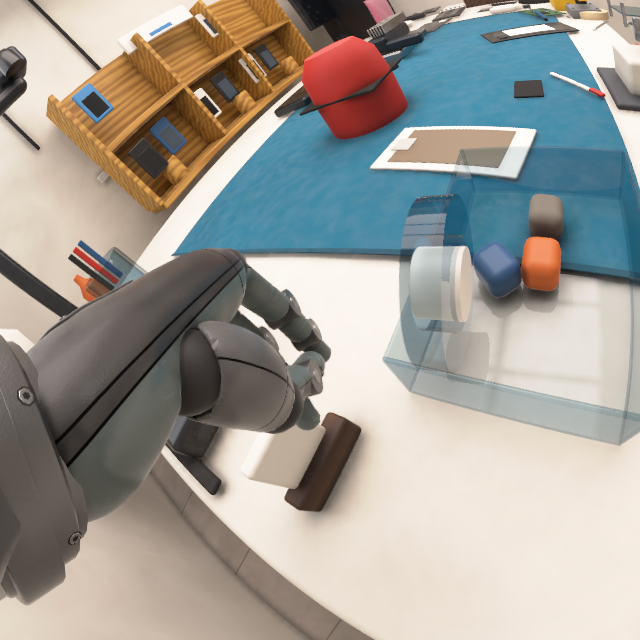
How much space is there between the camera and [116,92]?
125.3 cm

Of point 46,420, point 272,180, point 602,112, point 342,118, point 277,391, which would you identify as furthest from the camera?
point 272,180

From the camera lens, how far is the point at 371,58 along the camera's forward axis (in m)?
0.645

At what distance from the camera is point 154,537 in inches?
40.01

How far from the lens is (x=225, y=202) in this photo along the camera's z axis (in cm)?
107.0

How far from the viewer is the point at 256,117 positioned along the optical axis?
2.117 meters

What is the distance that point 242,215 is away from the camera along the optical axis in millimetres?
909

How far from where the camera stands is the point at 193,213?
1.258 meters

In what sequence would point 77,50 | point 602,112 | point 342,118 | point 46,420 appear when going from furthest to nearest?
point 77,50
point 342,118
point 602,112
point 46,420

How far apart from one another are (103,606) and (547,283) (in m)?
1.200

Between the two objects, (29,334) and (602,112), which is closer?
(602,112)

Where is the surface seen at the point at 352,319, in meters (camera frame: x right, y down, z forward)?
(0.049, -0.001, 0.483)

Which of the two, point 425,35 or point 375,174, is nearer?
point 375,174

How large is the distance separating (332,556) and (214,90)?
2.409m

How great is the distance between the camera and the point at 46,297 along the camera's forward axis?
100.0 centimetres

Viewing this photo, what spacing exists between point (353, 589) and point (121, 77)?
229.6 centimetres

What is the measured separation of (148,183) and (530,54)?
192.5 centimetres

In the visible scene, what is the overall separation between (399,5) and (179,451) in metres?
3.889

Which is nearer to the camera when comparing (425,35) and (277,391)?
(277,391)

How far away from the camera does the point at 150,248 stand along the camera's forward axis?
137.5cm

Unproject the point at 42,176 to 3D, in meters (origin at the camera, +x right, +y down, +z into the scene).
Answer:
(-1.499, -0.775, 1.157)

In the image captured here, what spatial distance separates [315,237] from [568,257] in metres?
0.463

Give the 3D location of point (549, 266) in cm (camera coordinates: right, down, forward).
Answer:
(25.8, -6.0, 29.6)
